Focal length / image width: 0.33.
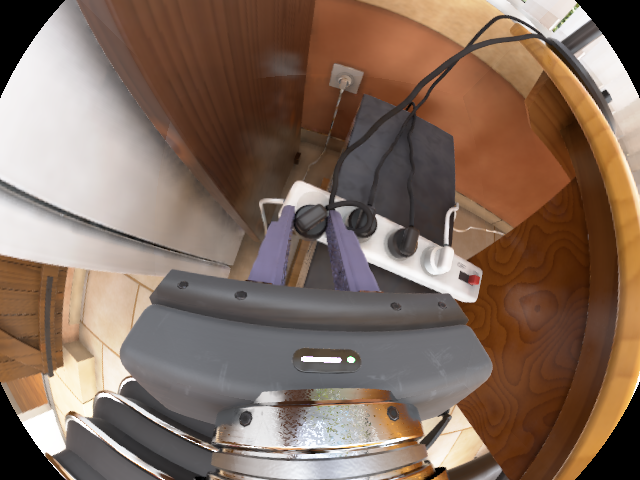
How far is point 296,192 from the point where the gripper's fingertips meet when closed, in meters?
0.050

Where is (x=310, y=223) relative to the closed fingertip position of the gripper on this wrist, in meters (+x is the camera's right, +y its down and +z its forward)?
(0.001, 0.006, -0.025)

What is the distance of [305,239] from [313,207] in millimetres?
34

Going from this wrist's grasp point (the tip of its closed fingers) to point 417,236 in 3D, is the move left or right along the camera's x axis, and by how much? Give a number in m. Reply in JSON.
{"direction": "right", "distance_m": 0.114}

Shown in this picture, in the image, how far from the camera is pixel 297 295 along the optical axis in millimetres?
75

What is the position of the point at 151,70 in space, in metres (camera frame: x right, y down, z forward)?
(-0.114, -0.114, 0.076)

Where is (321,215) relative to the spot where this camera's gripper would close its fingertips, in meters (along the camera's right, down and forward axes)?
(0.011, -0.001, -0.023)

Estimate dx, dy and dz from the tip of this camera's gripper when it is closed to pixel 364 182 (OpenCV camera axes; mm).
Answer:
(73, -62, 85)

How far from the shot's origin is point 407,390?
0.044 m

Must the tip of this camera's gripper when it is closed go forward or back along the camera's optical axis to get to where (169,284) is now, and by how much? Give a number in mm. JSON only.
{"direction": "back", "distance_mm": 142}

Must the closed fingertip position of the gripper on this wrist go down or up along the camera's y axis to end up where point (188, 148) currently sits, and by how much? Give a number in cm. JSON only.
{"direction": "up", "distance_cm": 7.0}

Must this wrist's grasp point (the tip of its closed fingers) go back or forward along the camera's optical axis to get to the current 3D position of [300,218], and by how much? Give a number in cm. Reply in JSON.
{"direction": "back", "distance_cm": 2.6}

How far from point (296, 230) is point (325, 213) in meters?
0.032

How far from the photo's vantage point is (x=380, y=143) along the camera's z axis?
0.311 meters

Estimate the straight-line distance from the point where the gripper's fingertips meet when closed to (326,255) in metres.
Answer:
0.073

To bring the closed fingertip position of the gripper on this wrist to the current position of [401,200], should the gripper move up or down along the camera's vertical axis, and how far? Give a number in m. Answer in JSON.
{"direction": "up", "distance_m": 0.038}

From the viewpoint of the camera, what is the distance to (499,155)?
0.486 meters

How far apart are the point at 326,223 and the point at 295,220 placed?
0.029m

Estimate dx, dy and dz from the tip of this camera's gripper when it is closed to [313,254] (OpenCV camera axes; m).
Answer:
(0.001, 0.039, 0.059)

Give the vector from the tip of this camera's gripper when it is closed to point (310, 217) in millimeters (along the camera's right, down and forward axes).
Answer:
(1, 1, -25)
